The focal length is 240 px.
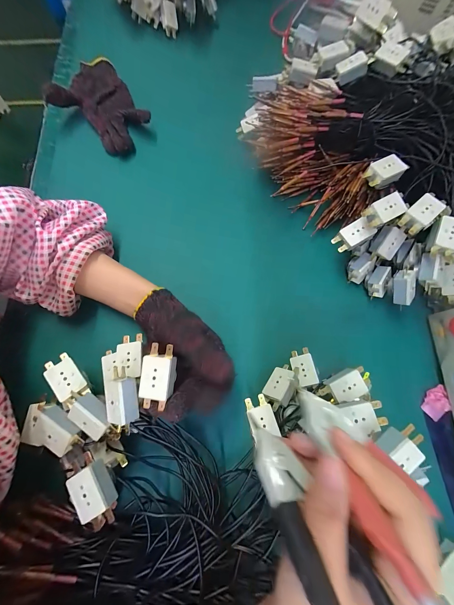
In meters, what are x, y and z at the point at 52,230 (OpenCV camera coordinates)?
(-0.191, -0.079, 0.258)

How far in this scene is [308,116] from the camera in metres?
0.324

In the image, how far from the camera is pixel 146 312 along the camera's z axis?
0.895 feet

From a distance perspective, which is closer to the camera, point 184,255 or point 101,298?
point 101,298

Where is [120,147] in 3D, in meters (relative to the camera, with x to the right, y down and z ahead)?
(-0.170, -0.247, 0.375)

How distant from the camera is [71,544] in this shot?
217 millimetres

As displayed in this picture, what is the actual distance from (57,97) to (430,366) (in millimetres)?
698

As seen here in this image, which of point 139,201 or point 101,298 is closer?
point 101,298

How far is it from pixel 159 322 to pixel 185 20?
63.0 cm

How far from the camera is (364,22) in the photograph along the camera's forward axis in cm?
35.0

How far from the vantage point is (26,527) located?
0.223 m

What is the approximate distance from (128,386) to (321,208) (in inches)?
14.10

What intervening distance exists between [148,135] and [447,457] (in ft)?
2.125

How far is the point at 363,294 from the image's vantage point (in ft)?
1.134

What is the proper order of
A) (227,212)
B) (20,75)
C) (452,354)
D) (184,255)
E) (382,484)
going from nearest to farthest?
1. (382,484)
2. (452,354)
3. (227,212)
4. (184,255)
5. (20,75)

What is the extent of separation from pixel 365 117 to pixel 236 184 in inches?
9.52

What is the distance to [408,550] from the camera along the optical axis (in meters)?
0.104

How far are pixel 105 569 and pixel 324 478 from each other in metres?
0.234

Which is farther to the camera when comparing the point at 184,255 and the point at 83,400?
the point at 184,255

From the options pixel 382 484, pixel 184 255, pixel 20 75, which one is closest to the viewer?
pixel 382 484

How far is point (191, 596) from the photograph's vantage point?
0.200 meters

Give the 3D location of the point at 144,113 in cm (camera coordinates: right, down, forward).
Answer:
(-13.4, -30.8, 38.3)

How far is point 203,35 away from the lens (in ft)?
1.591
